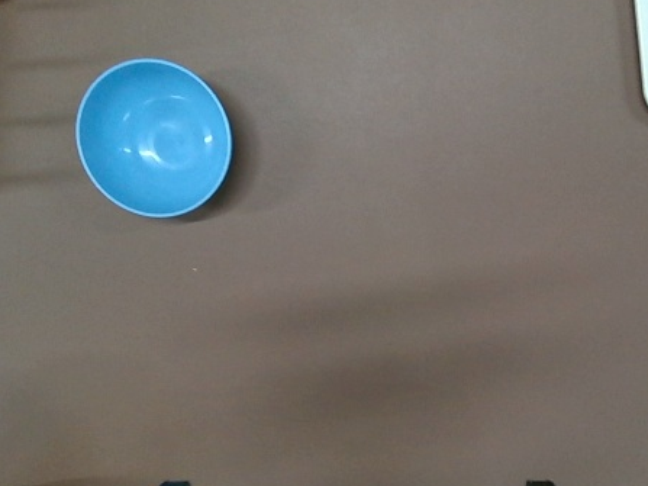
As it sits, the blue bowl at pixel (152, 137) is 5 centimeters tall.
